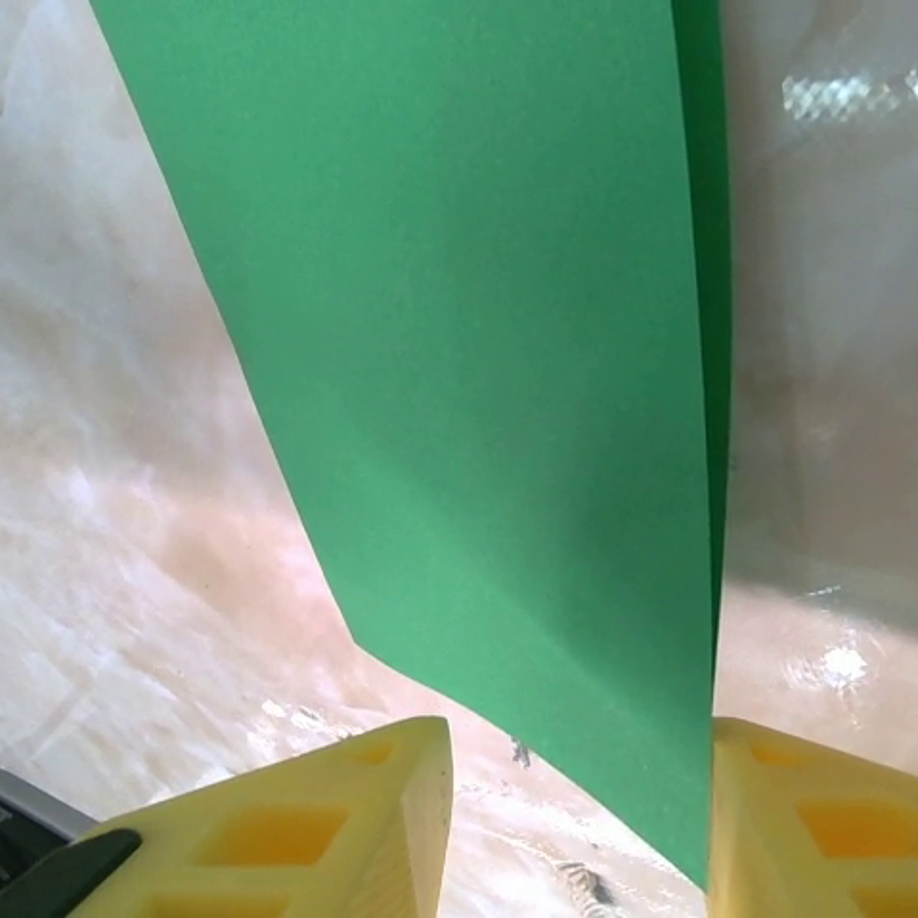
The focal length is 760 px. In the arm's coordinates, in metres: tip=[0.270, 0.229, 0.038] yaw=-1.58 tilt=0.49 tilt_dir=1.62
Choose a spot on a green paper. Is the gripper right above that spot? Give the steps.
Green paper: at (429, 192)
Spot straight below the gripper: (657, 624)
Gap right in the picture ≈ -0.034 m
Gap up in the picture ≈ 0.061 m
Picture right, in the arm's axes = (cos(yaw), sin(yaw)) = (cos(-1.58), sin(-1.58)) = (-0.009, -1.000)
Picture up, in the arm's axes = (-sin(yaw), cos(yaw)) = (1.000, -0.009)
Move = gap right × picture right + gap up × picture up = -0.034 × (-0.009, -1.000) + 0.061 × (1.000, -0.009) = (0.061, 0.033) m
Target = tip + move = (0.270, 0.229) + (0.061, 0.033) = (0.331, 0.262) m
Length of the move = √(0.061² + 0.033²) = 0.069 m
Lined up (within 0.02 m)? 0.069 ≥ 0.02, so no
